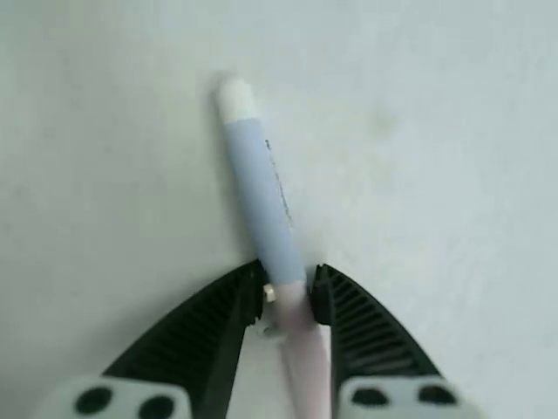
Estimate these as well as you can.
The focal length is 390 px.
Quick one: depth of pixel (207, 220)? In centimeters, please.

13.1 centimeters

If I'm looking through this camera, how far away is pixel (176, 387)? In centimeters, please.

8.1 centimeters

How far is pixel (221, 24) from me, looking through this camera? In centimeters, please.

13.2 centimeters

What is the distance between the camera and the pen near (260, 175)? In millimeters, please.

128 millimeters

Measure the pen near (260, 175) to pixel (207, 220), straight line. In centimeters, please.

2.3 centimeters

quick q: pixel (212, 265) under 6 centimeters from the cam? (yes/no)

No

